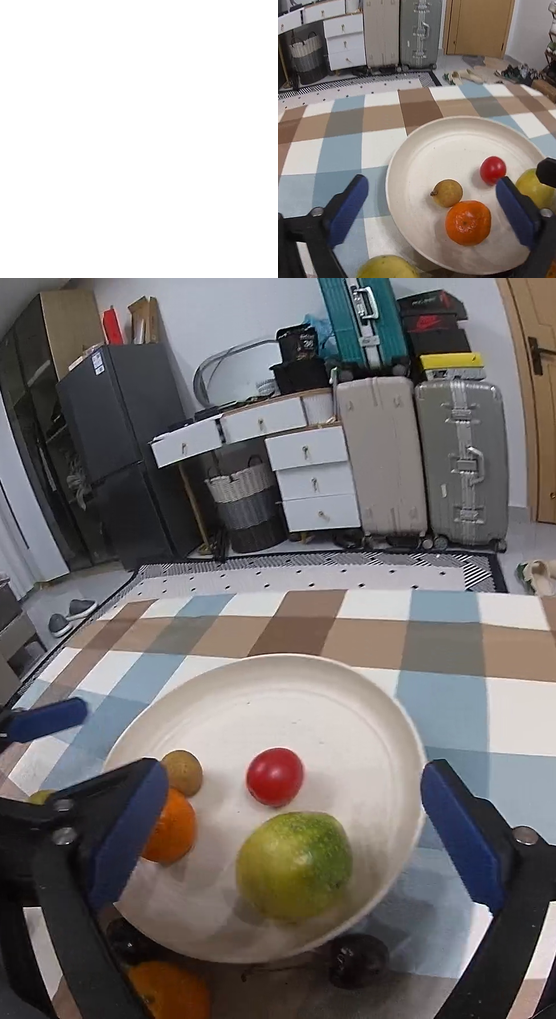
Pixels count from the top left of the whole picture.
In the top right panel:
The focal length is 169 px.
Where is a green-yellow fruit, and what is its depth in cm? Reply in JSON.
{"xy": [536, 188], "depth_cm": 13.1}
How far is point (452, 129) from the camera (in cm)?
23.2
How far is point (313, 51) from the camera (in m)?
1.107
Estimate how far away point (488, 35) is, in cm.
188.4
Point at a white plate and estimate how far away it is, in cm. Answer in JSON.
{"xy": [450, 134], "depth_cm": 23.1}
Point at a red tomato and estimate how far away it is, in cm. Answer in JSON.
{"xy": [492, 170], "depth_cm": 17.4}
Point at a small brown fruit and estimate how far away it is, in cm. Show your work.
Location: (447, 193)
Endpoints: (434, 202), (460, 184)
Size in pixels = sqrt((460 - 434)^2 + (202 - 184)^2) = 32 px
True size: about 3.0 cm
Distance from the camera = focal length * true size / size in pixels = 169 * 3.0 / 32 = 15.8 cm
